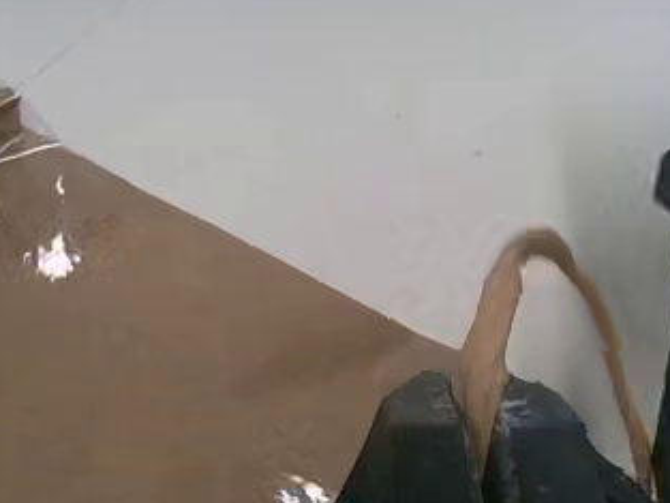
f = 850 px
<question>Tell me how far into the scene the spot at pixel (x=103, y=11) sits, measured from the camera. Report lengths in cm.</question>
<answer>Around 50.4 centimetres</answer>
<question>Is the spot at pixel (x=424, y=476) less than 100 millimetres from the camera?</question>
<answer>Yes</answer>
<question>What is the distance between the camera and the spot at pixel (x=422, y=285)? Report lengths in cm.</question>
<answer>Around 28.4 centimetres</answer>
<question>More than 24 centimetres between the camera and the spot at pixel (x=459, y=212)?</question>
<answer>Yes</answer>
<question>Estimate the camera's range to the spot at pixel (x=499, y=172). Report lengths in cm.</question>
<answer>Around 34.7 centimetres</answer>
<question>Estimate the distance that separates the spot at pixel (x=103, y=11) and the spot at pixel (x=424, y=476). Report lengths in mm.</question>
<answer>Around 483 millimetres</answer>
